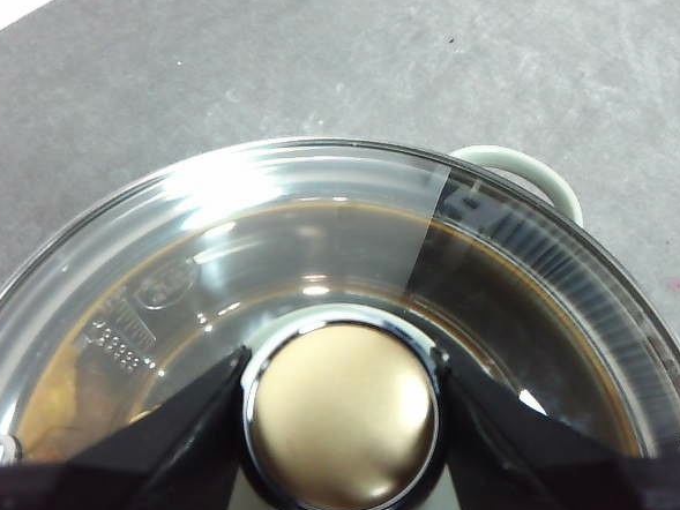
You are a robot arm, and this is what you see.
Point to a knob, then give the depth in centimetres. (344, 417), 10.1 cm
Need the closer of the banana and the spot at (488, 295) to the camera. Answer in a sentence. I can't spot any banana.
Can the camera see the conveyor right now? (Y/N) N
